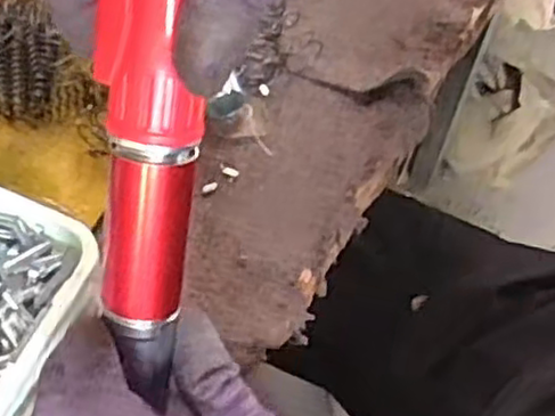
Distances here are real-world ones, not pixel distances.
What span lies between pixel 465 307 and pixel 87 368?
360 millimetres

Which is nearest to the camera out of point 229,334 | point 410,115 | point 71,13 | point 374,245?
point 71,13

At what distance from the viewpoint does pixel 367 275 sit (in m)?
0.589

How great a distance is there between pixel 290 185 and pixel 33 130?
0.154 metres

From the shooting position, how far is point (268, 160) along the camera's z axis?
0.440 meters

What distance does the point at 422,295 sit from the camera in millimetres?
570

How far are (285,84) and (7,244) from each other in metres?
0.193

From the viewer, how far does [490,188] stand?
1.152 metres

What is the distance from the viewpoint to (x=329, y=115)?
0.458 meters

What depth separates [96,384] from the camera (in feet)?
0.821

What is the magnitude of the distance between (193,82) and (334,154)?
0.751 ft

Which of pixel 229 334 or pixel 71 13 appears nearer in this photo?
pixel 71 13

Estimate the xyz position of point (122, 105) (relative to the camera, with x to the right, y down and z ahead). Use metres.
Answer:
(-0.048, -0.032, 0.237)

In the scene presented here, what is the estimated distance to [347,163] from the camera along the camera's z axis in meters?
0.441

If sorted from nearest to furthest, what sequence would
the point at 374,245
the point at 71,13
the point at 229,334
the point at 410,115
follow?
1. the point at 71,13
2. the point at 229,334
3. the point at 410,115
4. the point at 374,245

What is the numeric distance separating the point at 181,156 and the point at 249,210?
6.86 inches

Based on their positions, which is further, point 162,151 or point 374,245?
point 374,245

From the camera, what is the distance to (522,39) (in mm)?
1210

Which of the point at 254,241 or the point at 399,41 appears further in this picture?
the point at 399,41

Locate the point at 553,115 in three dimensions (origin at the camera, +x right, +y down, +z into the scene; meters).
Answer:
(0.392, -0.131, 1.183)

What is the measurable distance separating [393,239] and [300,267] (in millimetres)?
212

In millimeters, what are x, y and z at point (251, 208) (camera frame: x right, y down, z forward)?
(-15, 0, 421)

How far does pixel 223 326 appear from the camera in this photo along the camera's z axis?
1.245 feet
